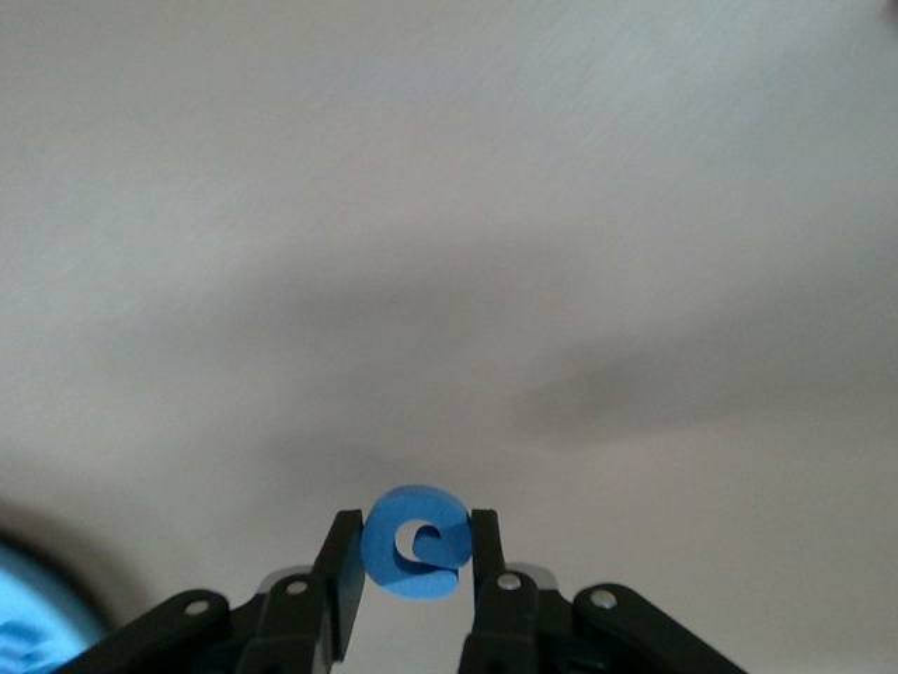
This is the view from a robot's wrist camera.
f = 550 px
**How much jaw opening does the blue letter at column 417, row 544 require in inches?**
The blue letter at column 417, row 544 measures 1.1 inches across.

